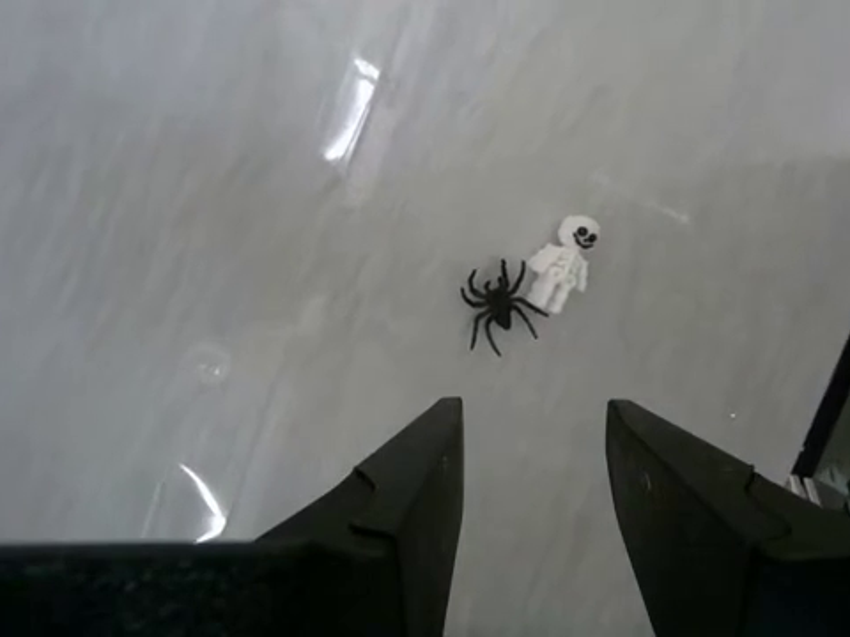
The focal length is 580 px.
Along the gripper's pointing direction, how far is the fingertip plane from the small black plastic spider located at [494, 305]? Around 9.1 centimeters to go.
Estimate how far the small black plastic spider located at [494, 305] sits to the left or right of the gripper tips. It's 0.7 centimeters to the left.
